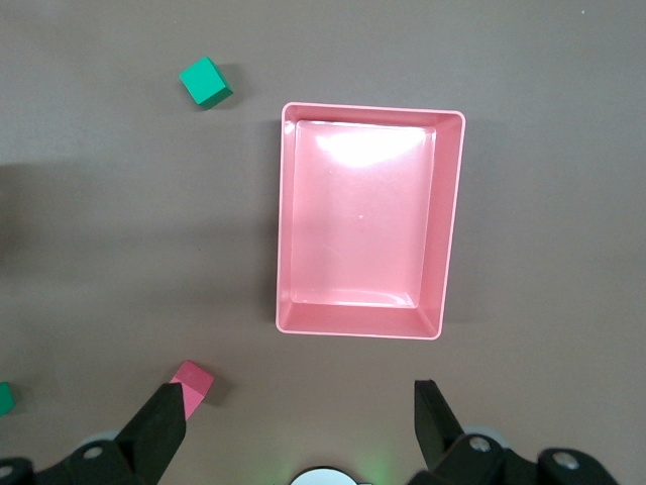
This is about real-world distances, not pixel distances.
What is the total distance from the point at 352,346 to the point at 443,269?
0.738 feet

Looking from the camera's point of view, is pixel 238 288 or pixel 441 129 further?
pixel 238 288

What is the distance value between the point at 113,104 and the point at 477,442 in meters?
0.68

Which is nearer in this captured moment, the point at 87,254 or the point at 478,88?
the point at 478,88

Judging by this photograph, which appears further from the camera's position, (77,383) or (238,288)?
(77,383)

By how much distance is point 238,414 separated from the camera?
0.72 meters

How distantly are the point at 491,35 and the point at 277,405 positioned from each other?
2.307 ft

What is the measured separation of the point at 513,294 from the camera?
0.66m

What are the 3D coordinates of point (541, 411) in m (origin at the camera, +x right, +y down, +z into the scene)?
(0.395, 0.306, 0.706)

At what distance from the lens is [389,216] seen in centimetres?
63.3

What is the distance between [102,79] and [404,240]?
21.06 inches

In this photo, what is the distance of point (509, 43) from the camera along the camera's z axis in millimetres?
576

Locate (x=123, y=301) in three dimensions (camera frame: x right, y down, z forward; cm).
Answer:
(-34.9, 9.9, 67.2)

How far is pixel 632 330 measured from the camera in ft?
2.20

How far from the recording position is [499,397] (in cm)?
70.1

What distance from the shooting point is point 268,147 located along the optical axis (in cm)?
61.4

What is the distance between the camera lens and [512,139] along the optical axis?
60.5 cm

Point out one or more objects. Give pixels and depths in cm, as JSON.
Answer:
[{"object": "pink bin", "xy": [368, 221], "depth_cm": 63.5}]
